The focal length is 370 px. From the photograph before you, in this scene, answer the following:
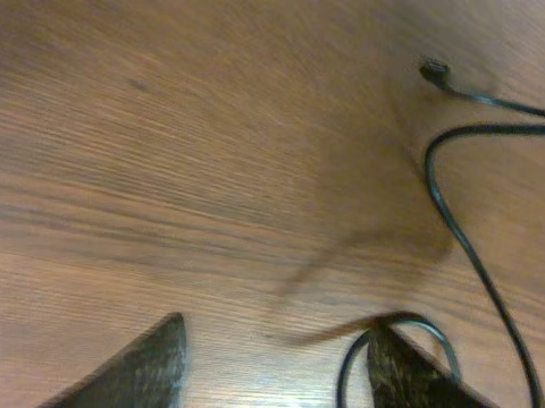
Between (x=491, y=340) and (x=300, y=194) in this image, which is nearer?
(x=300, y=194)

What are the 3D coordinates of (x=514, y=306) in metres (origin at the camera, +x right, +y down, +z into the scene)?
(0.192, 0.081, 0.283)

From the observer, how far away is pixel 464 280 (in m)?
0.262

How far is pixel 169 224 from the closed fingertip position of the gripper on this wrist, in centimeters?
10.8

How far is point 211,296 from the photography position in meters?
0.195

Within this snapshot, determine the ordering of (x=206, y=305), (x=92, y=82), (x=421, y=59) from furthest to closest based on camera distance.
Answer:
(x=421, y=59), (x=206, y=305), (x=92, y=82)

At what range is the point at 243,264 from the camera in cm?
20.1

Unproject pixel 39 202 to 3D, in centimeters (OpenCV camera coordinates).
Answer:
(-10.3, -0.1, 16.5)

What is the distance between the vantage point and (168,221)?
0.186 metres

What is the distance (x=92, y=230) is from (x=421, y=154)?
0.662 feet

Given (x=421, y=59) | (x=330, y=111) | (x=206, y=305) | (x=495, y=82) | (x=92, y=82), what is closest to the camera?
(x=92, y=82)

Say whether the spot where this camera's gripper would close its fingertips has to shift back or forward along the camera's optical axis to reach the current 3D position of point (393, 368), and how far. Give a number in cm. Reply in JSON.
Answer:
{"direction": "back", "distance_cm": 2.4}

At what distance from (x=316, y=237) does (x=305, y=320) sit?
0.049 meters

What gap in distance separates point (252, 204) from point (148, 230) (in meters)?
0.055

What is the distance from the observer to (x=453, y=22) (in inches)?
9.83

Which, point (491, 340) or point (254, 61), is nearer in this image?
point (254, 61)

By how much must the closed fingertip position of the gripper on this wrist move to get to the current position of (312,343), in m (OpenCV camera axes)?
(0.022, 0.050, 0.123)

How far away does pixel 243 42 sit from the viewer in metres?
0.197

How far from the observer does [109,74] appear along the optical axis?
174mm

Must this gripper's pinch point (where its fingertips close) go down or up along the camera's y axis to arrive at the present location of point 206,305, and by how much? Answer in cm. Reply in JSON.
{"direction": "down", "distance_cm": 1.9}

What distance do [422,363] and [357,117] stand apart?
0.178m

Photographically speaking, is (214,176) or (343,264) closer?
(214,176)

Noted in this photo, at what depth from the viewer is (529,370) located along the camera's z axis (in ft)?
0.958

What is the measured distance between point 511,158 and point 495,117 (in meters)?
0.035

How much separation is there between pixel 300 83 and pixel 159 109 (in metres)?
0.079

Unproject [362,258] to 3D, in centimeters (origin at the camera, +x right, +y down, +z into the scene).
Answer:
(5.7, 3.4, 22.9)

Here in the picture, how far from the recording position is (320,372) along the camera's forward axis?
0.221m
